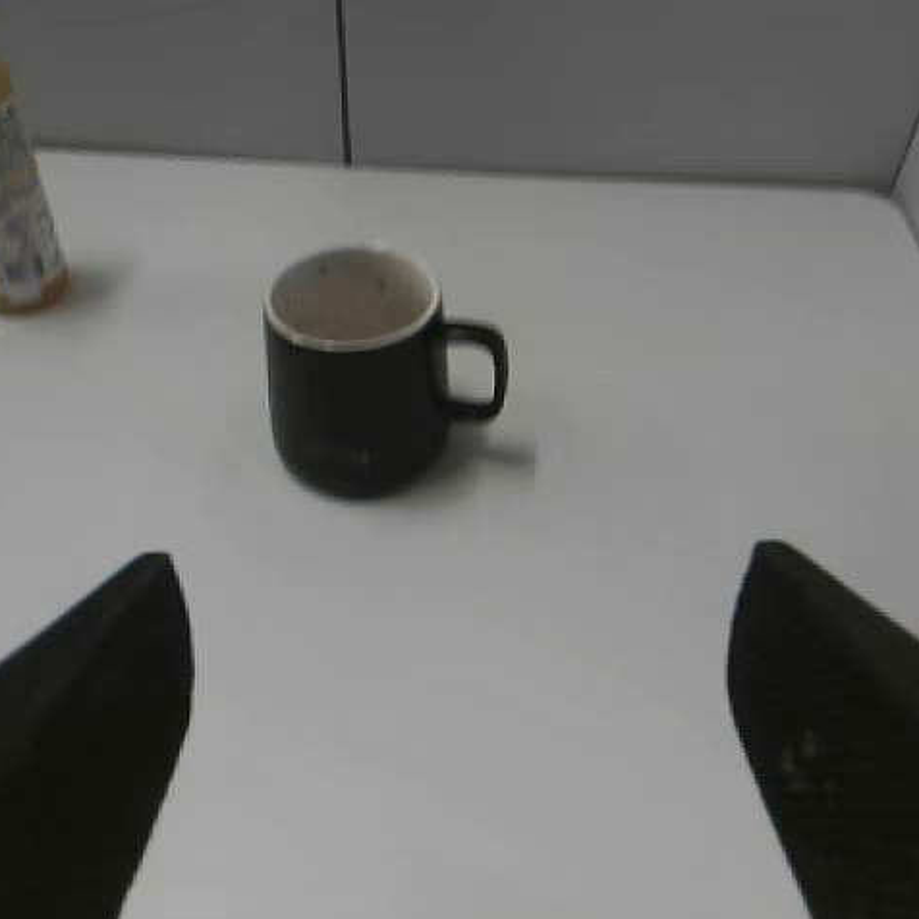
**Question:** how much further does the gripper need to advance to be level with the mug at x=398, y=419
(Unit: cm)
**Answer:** Estimated 29.2 cm.

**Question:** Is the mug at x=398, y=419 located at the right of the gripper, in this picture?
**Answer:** nope

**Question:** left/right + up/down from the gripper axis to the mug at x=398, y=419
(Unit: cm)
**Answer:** Go 2.6 cm left and 10.0 cm down.

